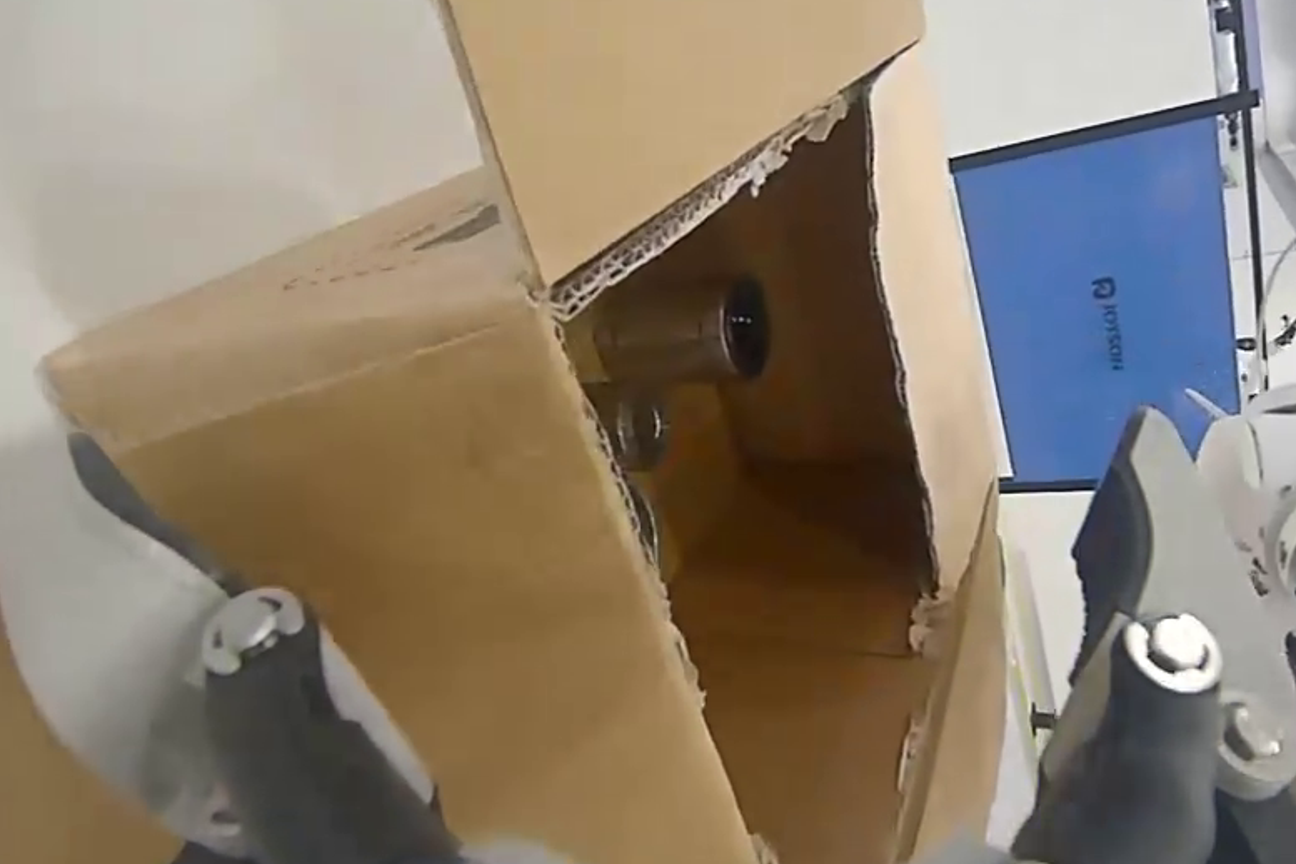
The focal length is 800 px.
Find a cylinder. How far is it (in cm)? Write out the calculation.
Pixel: (664, 336)
Edges: (593, 344), (769, 325)
Span in pixels = sqrt((769 - 593)^2 + (344 - 325)^2) = 177 px
Actual span: about 8.3 cm
Distance = focal length * actual span / span in pixels = 800 * 8.3 / 177 = 37.5 cm
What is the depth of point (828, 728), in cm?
31.4
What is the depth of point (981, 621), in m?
0.379
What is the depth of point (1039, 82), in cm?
273.0
